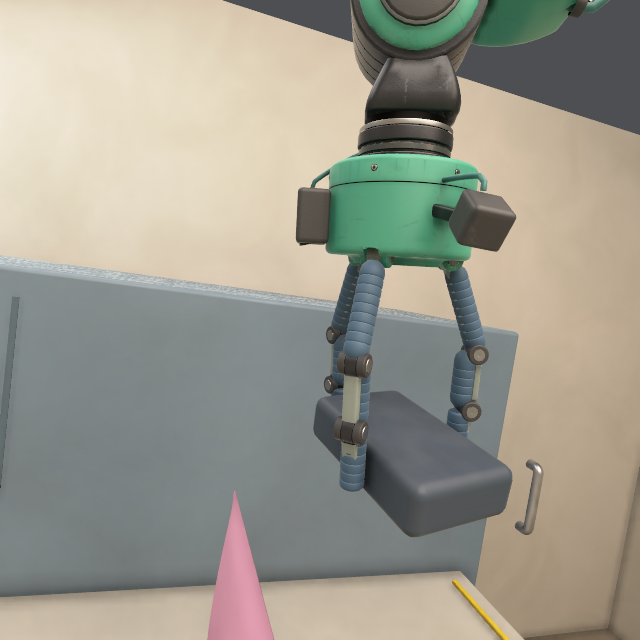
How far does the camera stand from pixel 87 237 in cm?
136.3

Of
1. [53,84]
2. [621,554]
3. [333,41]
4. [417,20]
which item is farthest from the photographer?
[621,554]

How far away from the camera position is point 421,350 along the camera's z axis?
991 millimetres

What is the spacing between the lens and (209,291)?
0.857 metres

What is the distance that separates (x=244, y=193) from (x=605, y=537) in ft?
7.126

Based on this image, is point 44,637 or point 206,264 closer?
point 44,637

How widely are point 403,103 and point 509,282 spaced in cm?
167.7

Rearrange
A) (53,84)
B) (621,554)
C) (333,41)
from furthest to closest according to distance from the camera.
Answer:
1. (621,554)
2. (333,41)
3. (53,84)

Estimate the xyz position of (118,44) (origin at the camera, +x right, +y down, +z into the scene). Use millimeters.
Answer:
(-578, -791, 1333)

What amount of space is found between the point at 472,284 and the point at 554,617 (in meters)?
1.568

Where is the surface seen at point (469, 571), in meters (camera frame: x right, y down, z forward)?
(0.352, 0.591, 1.092)

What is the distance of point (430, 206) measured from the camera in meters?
0.274

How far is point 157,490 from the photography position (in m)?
0.859

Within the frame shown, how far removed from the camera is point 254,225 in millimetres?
1501

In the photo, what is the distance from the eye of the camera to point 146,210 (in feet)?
4.599

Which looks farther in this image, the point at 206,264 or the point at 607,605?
the point at 607,605

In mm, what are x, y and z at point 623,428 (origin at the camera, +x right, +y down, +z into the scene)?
(1356, 485, 2075)

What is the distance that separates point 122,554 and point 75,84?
4.044ft

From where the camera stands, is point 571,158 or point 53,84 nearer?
point 53,84

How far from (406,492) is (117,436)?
0.710m

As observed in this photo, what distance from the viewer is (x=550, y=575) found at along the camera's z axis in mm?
2041

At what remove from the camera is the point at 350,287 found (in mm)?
363

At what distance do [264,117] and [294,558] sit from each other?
125.2cm
